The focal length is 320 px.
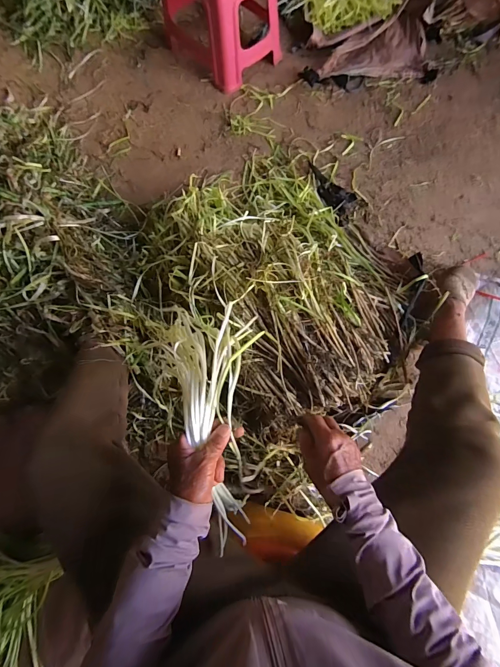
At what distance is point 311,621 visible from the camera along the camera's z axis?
0.940ft

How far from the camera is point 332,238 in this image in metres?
0.788

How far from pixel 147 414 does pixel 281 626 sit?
1.832ft

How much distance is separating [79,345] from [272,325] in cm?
44.0

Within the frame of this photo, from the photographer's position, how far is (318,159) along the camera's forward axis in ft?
3.170

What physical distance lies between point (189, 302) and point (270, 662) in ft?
1.802

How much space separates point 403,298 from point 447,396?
0.303m

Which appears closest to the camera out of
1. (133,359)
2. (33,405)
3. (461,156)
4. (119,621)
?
(119,621)

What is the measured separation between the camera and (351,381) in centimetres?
66.1

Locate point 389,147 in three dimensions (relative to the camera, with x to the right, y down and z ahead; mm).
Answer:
(416, -552, 966)

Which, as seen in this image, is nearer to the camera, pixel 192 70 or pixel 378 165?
pixel 378 165

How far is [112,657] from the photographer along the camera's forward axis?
0.984 feet

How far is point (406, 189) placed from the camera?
0.932 metres

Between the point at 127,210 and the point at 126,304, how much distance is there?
34.6cm

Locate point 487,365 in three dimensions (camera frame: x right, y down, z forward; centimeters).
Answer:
(57.9, 7.7, 78.9)

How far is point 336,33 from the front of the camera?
1044 millimetres

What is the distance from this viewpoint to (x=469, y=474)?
455 mm

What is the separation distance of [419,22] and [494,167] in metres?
0.573

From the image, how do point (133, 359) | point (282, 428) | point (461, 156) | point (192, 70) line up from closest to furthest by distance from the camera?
point (282, 428) → point (133, 359) → point (461, 156) → point (192, 70)

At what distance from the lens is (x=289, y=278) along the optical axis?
0.683 m

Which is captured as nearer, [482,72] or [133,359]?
[133,359]

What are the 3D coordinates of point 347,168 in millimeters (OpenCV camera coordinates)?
(287, -487, 956)
